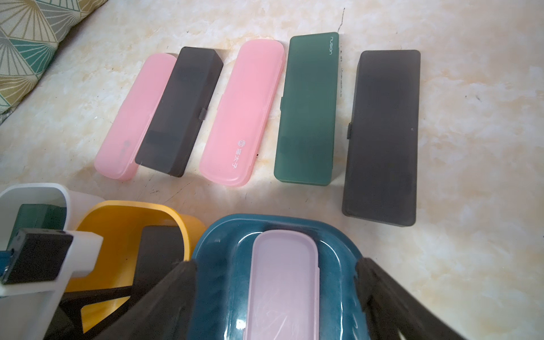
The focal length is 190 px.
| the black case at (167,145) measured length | 8.0 inches |
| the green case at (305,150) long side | 8.1 inches |
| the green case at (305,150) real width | 2.9 inches |
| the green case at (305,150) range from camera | 9.4 inches |
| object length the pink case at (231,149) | 8.8 inches |
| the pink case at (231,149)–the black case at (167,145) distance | 4.1 inches |
